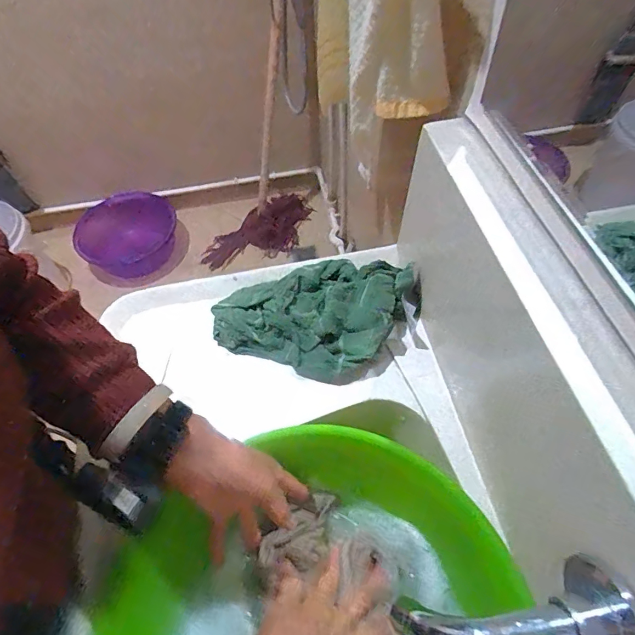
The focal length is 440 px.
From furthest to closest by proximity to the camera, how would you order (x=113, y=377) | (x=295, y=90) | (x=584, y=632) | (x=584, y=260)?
(x=295, y=90)
(x=113, y=377)
(x=584, y=260)
(x=584, y=632)

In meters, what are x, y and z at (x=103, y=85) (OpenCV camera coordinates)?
(-0.737, -0.801, 1.501)

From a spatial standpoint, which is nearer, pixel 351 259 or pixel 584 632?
pixel 584 632

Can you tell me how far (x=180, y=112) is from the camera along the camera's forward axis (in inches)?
62.23

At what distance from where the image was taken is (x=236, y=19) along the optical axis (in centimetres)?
133.9

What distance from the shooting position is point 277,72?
135.6cm

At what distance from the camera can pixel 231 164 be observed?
5.504 feet

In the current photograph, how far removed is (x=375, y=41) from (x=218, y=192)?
1.357 m

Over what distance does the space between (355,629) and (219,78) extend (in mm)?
1555

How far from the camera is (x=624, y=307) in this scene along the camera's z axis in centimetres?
28.0

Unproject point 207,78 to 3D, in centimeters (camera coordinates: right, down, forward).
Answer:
(-37.1, -80.8, 147.0)

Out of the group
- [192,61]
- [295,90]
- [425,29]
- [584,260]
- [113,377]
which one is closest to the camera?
[584,260]

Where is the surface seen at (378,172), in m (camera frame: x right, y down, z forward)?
(0.093, -0.220, 0.660)

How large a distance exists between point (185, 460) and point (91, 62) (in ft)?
5.193

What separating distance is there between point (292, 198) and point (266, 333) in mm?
1424

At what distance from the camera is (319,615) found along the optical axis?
0.428m

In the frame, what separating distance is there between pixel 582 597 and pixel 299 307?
1.214ft

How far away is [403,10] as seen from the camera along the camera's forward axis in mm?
450

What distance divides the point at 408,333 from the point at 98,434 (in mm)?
338

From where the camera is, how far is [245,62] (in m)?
1.394

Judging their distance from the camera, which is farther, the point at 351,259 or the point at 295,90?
the point at 295,90

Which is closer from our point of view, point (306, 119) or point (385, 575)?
point (385, 575)

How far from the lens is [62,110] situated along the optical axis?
60.00 inches
